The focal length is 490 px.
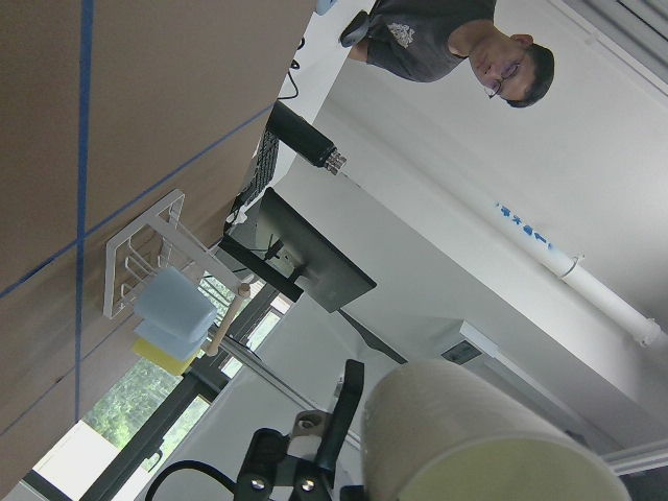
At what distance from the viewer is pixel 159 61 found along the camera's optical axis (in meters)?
0.439

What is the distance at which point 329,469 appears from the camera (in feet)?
0.630

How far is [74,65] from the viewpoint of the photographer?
0.350m

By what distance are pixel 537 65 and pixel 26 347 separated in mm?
1467

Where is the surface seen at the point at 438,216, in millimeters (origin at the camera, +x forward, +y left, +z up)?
(2571, -553, 195)

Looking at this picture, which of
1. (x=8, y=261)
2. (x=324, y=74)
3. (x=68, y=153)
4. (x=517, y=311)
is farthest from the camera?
(x=517, y=311)

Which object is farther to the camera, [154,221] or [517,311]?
[517,311]

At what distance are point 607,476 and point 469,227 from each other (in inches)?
99.78

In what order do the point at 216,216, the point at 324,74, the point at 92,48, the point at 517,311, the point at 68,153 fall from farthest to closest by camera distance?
the point at 517,311 → the point at 324,74 → the point at 216,216 → the point at 68,153 → the point at 92,48

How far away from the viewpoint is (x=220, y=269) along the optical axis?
0.644 m

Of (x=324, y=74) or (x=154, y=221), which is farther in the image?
(x=324, y=74)

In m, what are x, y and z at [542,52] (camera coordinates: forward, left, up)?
(1.462, -0.627, 0.606)

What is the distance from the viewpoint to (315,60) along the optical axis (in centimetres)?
120.9

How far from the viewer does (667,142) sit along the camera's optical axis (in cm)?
230.3

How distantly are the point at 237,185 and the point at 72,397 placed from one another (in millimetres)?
526

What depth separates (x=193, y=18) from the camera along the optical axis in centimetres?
44.0

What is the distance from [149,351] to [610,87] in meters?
2.404

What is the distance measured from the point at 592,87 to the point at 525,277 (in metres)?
0.988

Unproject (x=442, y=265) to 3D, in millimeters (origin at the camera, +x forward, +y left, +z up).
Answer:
(2521, -559, -64)

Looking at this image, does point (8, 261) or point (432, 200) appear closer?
point (8, 261)

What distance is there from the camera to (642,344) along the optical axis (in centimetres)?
259.6

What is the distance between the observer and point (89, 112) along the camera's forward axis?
0.400m

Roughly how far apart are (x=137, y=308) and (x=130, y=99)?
27.9cm
